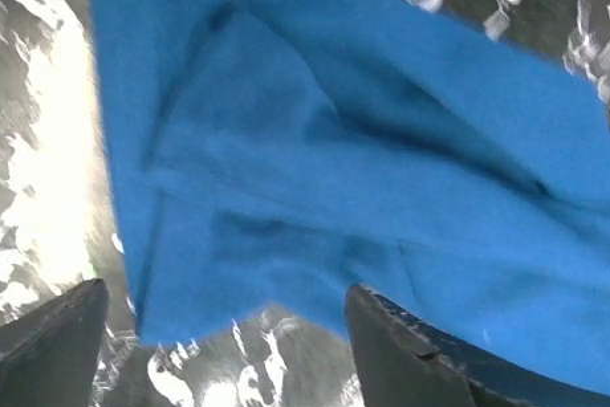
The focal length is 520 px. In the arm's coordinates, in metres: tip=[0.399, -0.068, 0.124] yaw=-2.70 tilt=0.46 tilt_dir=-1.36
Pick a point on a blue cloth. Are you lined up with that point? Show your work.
Blue cloth: at (317, 137)
Going straight down, the gripper lands at: (204, 177)
Gap right in the image ≈ 0.051 m
Gap up in the image ≈ 0.021 m
Image right, in the arm's axes = (cos(yaw), sin(yaw)) = (cos(-2.70), sin(-2.70)) = (-0.904, -0.427)
Image up, in the arm's axes = (-sin(yaw), cos(yaw)) = (0.427, -0.904)
Move = gap right × image right + gap up × image up = 0.051 × (-0.904, -0.427) + 0.021 × (0.427, -0.904) = (-0.037, -0.041) m
Target = tip + move = (0.399, -0.068) + (-0.037, -0.041) = (0.362, -0.109) m
Length of the move = √((-0.037)² + (-0.041)²) = 0.055 m
Lined up (within 0.02 m)? 0.055 ≥ 0.02, so no
